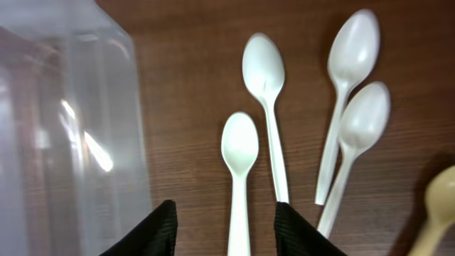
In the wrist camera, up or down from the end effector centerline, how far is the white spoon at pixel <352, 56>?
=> 4.5 cm up.
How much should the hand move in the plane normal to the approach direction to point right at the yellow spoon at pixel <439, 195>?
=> Move the gripper 17.8 cm right and 5.9 cm down.
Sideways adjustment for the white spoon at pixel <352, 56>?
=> 10.7 cm right, more or less.
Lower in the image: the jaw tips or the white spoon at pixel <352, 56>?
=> The jaw tips are lower in the image.
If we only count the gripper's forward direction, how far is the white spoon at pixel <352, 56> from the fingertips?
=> Estimated 13.1 cm.
